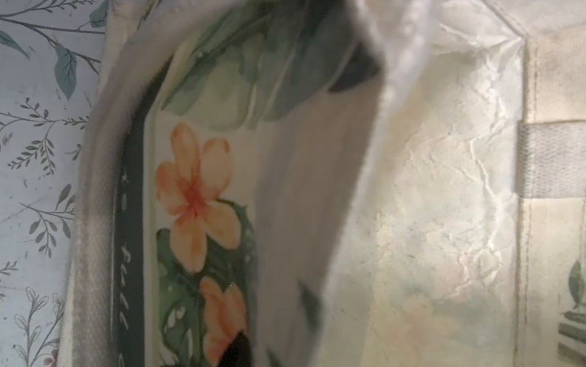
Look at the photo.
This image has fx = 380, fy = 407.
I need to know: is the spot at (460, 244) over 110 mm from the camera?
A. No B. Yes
B
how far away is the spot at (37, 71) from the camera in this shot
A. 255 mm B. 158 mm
A
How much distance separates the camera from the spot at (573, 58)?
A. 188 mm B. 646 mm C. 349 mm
A
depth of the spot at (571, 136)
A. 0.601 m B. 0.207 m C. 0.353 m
B
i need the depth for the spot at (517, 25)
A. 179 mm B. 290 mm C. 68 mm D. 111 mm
A
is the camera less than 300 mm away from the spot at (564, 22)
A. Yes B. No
A
